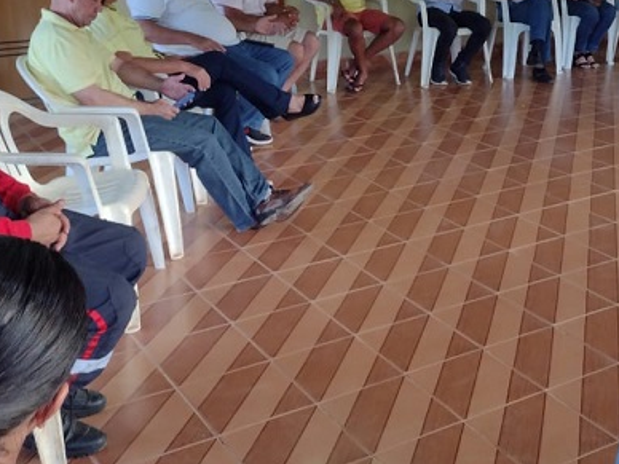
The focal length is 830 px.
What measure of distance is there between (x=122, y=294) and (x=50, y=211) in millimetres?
284

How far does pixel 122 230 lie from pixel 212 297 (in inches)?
22.1

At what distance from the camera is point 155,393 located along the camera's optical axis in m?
2.44

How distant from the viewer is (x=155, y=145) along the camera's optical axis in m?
3.28

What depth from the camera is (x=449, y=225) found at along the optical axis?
3486 mm

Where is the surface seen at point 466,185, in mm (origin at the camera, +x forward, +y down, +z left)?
(3949, -223, -760)

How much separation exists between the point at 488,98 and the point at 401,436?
3.94 m

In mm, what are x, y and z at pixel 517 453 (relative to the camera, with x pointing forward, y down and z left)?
(2068, 556, -523)

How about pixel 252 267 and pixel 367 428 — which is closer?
pixel 367 428

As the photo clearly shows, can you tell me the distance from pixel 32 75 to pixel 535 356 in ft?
6.51

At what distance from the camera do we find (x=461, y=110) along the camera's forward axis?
5.35m

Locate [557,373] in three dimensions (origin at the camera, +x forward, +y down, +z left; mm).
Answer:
(2393, 417, -728)

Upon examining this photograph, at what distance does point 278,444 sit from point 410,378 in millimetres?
459

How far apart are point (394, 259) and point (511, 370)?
87cm

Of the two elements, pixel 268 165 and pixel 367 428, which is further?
pixel 268 165

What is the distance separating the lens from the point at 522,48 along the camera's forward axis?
6824 millimetres

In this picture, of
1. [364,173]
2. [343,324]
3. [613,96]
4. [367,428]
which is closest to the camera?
[367,428]

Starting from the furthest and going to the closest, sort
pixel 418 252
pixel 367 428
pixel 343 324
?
1. pixel 418 252
2. pixel 343 324
3. pixel 367 428

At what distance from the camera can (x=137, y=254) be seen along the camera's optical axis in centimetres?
252

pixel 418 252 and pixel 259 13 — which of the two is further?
pixel 259 13

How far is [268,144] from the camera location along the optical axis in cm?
465

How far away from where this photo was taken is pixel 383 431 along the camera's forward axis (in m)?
2.20

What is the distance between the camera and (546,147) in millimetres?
4525
